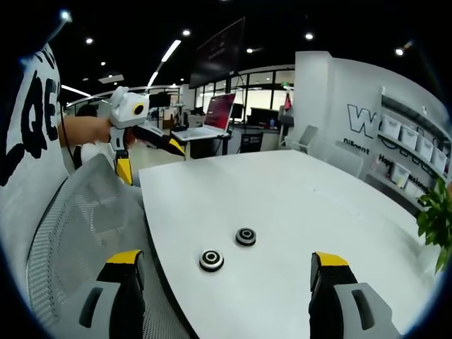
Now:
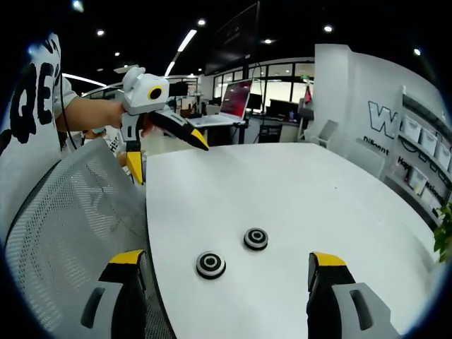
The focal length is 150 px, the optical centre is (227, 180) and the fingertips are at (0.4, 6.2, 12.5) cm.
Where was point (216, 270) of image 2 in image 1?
[216, 264]
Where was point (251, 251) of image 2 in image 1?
[242, 246]
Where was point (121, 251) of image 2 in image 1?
[119, 251]
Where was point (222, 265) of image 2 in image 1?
[220, 259]
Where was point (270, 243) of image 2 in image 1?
[258, 239]
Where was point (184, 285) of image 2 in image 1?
[190, 278]
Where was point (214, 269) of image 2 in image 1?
[215, 263]
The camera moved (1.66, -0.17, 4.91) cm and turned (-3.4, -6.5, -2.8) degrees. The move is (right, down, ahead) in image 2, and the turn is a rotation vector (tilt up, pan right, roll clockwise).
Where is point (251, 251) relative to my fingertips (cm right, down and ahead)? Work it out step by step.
Match in image 1: (242, 246)
Lens distortion: small
Without the rotation = (242, 246) rotated by (3.4, 6.5, 2.8) degrees = (256, 238)
Parallax in y = 238 − 251 = -13 px
Pixels from centre = 238 − 180 = 58 px
Depth = (focal length × move down − pixels from centre × move ahead) ÷ parallax = (150 × (-0.17) − 58 × 4.91) ÷ (-13) = (-25.5 − 284.78) ÷ (-13) = -310.28 ÷ (-13) = 23.9 cm
Right of the camera ≈ 4.1 cm
Down from the camera ≈ 12.4 cm
From the fingertips = (right, down, depth) − fingertips = (4.1, 12.4, 23.9) − (0.4, 6.2, 12.5) = (3.7, 6.2, 11.4) cm
Would closing now pinch that exact spot? no
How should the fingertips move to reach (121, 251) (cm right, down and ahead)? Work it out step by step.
Match in image 1: (119, 251)
Lens distortion: too large to triangulate
Depth by eye ≈ 18.8 cm
Right of the camera ≈ -18.2 cm
Down from the camera ≈ 12.1 cm
From the fingertips = (right, down, depth) − fingertips = (-18.2, 12.1, 18.8) − (0.4, 6.2, 12.5) = (-18.6, 5.9, 6.3) cm
Would closing now pinch that exact spot? no
